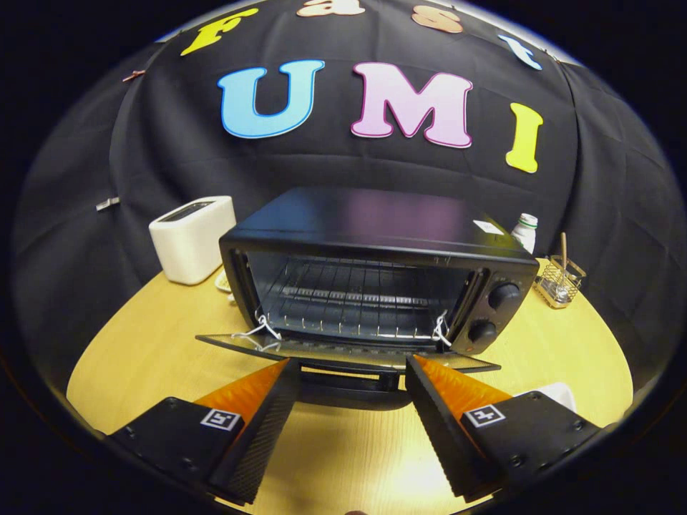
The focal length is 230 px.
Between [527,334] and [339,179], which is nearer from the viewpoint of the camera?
[527,334]

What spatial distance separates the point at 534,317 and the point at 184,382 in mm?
622

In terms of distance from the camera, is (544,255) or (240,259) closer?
(240,259)

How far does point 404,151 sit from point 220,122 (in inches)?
22.61

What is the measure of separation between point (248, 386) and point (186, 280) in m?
0.446

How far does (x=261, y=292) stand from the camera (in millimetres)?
283

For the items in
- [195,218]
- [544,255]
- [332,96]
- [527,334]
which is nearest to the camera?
[527,334]

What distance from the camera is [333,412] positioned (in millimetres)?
209

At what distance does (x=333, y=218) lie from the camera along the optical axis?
25.3 cm

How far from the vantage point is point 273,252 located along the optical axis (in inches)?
8.45

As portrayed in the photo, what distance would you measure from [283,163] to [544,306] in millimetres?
801

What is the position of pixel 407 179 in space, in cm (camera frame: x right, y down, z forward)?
(18.9, -26.9, 64.9)

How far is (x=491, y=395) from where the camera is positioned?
71mm

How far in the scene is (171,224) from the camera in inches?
13.97

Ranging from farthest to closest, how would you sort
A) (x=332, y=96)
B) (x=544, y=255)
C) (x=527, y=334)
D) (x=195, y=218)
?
(x=544, y=255)
(x=332, y=96)
(x=195, y=218)
(x=527, y=334)

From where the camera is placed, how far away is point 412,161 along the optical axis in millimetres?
619

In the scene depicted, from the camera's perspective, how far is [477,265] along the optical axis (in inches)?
7.51

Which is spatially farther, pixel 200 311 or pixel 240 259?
pixel 200 311

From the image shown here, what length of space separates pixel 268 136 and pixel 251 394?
27.82 inches

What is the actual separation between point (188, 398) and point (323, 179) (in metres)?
0.667

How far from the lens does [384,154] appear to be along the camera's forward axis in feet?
2.013

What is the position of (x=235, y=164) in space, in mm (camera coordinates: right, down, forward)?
(-330, -326, 610)

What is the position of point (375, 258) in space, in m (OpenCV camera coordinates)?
(0.027, 0.001, 0.200)
